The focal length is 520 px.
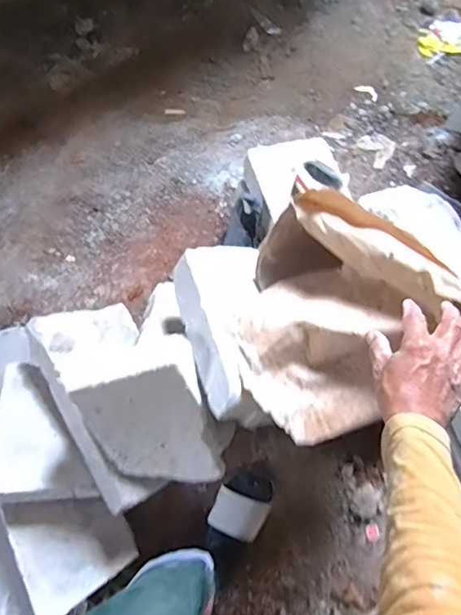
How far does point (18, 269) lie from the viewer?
1.250m

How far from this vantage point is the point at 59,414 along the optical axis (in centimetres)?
99.8

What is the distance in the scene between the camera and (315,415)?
2.500 ft

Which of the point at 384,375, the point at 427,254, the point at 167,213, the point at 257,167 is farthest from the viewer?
the point at 167,213

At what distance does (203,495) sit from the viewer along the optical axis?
109.3 centimetres

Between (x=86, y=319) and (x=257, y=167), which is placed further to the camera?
(x=257, y=167)

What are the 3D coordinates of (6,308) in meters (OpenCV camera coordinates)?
(-0.532, 0.002, 1.248)

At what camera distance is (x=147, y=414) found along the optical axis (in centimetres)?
81.8

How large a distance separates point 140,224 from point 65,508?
2.286 feet

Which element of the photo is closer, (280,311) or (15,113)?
(280,311)

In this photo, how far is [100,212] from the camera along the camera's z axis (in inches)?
54.56

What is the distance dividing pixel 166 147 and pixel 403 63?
796 millimetres

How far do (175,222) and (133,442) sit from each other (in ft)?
2.109

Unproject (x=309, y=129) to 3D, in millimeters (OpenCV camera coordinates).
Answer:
(228, -515, 1465)

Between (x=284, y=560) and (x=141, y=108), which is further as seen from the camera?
(x=141, y=108)

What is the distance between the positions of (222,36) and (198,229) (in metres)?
0.753

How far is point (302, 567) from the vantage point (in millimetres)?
1089

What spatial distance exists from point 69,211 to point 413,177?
92.8cm

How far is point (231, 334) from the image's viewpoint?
2.535 ft

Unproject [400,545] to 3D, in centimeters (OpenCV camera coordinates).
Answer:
(12.0, 16.8, 37.1)

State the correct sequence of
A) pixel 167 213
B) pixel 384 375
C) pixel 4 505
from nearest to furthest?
1. pixel 384 375
2. pixel 4 505
3. pixel 167 213

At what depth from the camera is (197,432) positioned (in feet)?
2.742

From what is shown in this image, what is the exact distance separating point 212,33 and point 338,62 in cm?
41.5
